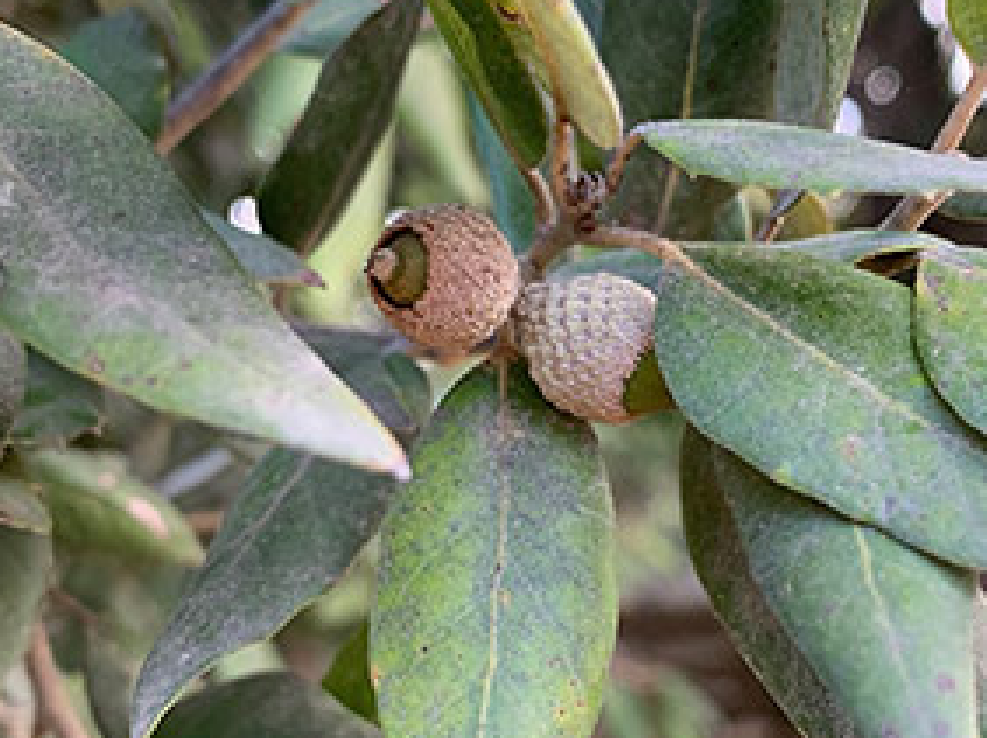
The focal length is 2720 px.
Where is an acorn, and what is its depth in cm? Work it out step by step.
Location: (593, 348)
Endpoints: (537, 285), (649, 410)
Apparent size = √((649 − 537)² + (410 − 285)²) = 168 px
Physical size ≈ 1.3 cm
Depth = focal length × physical size / apparent size = 2720 × 1.3 / 168 = 21.0 cm
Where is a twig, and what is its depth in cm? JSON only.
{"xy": [264, 36], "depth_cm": 29.7}
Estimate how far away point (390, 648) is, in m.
0.205
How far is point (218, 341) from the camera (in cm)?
18.4
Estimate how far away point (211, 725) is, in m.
0.283
